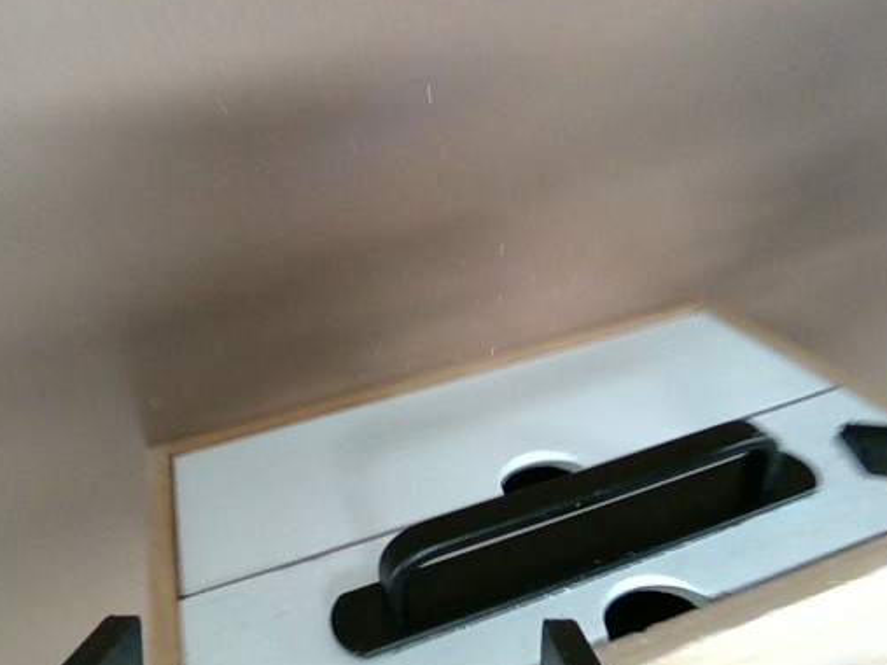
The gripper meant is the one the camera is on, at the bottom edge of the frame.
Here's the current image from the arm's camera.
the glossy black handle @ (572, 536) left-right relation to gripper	Right.
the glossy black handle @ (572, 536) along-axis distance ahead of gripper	8.7 cm.
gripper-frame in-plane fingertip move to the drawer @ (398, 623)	1.4 cm right / 3.2 cm down.
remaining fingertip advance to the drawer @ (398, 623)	7.3 cm.
